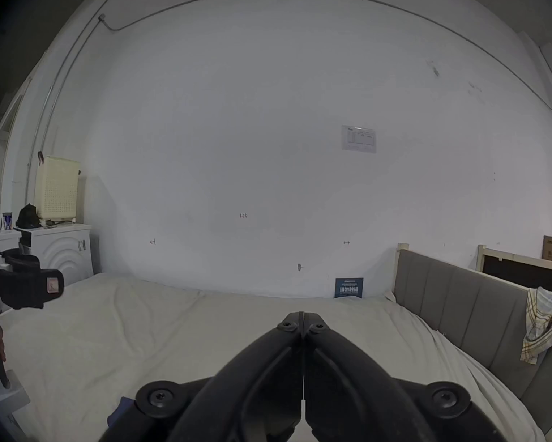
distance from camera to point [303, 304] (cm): 102.3
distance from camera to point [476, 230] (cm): 105.8
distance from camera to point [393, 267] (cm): 112.4
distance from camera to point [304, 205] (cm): 116.6
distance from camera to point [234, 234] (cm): 119.9
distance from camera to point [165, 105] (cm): 122.4
